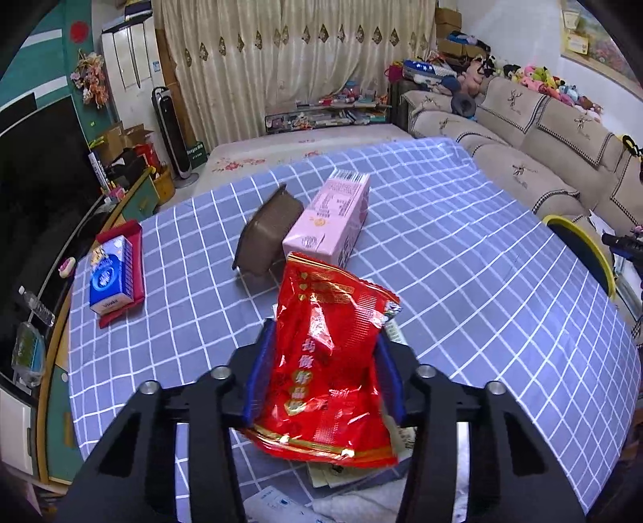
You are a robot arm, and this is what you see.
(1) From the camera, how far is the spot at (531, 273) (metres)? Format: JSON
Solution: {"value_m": 0.194}
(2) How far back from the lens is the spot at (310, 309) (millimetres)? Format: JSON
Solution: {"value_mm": 111}
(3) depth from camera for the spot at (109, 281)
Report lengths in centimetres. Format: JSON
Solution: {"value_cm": 17.8}
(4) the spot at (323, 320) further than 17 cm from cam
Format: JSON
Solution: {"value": false}
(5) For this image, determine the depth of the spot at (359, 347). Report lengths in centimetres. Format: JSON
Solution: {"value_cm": 10.1}
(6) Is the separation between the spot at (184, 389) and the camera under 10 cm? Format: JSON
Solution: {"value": true}
